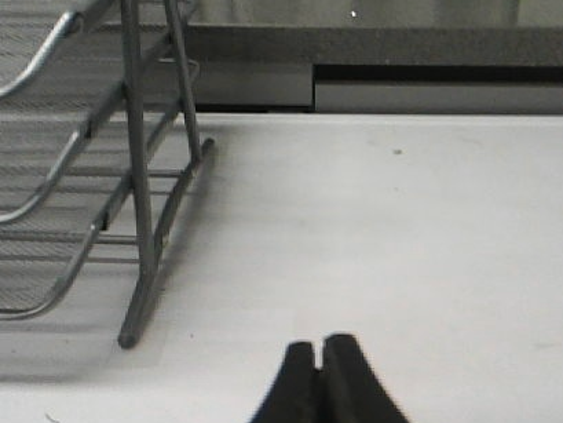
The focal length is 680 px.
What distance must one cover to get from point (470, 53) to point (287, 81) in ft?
0.61

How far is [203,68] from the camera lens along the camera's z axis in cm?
69.9

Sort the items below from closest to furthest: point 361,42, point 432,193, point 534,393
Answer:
point 534,393 < point 432,193 < point 361,42

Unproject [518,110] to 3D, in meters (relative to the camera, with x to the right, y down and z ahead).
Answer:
(0.242, -0.103, 0.682)

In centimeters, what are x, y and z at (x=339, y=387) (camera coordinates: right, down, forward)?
(0.8, 2.4, 9.3)

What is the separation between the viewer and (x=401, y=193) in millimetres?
552

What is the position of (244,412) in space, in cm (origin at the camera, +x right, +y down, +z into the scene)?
(-1.9, 10.5, 35.8)

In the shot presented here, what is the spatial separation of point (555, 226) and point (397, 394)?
0.714 ft

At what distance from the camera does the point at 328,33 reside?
2.133 feet

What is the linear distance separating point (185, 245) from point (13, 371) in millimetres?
147

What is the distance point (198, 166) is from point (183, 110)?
5.0cm

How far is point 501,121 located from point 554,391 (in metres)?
0.37

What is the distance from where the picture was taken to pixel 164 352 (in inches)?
15.70

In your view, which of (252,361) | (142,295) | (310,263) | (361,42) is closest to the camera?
(252,361)

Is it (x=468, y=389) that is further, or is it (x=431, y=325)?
(x=431, y=325)

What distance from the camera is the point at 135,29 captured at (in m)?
0.40

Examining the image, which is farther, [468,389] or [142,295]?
[142,295]

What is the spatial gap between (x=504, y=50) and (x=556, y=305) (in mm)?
308

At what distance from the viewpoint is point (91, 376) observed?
1.260ft

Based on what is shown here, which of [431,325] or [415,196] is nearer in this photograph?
[431,325]

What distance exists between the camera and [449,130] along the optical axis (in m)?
0.66

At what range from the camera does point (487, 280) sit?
0.45 meters

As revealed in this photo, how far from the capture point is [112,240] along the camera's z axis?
18.66 inches
